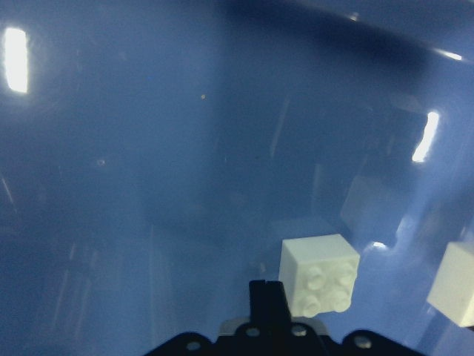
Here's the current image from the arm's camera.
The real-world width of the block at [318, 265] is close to 4 cm.
